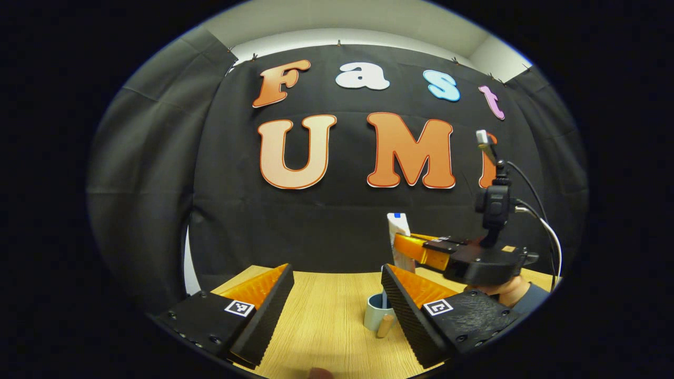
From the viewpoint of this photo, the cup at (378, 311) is 27.5 cm away.
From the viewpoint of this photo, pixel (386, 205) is 63.2 cm away.
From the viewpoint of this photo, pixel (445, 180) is 59.9 cm away.
